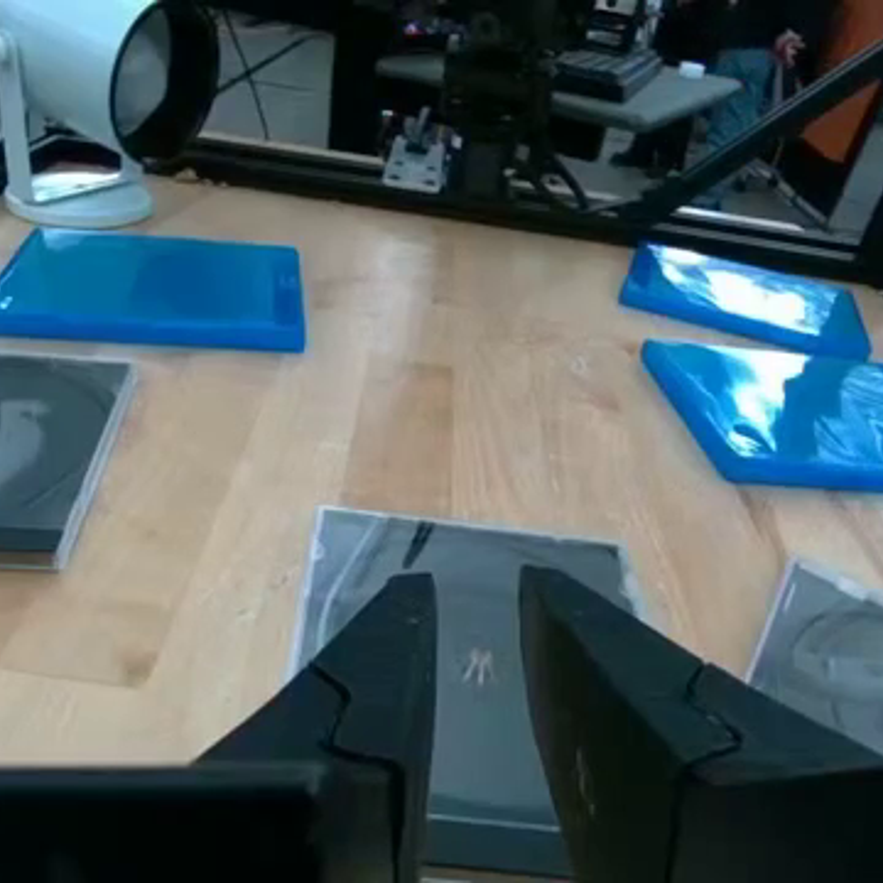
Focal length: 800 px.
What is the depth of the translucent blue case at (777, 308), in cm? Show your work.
Actual size ~ 17.9 cm
Edges: (629, 271), (864, 330)
Size in the image = sqrt((864 - 629)**2 + (330 - 271)**2) = 242 px
Distance from the camera = focal length * actual size / size in the image = 800 * 17.9 / 242 = 59.2 cm
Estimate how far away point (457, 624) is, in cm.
28.0
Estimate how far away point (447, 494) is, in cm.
35.2
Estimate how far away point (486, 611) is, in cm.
28.7
